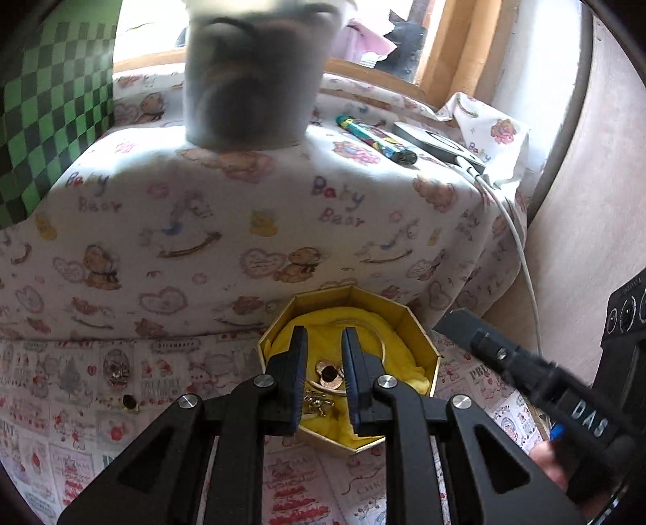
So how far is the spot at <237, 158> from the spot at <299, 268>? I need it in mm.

85

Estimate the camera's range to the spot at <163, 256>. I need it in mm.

120

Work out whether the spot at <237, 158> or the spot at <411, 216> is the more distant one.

spot at <411, 216>

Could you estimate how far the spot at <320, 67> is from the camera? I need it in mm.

101

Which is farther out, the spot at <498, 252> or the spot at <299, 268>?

spot at <498, 252>

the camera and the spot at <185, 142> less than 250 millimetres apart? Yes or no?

Yes.

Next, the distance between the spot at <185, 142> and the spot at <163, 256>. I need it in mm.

64

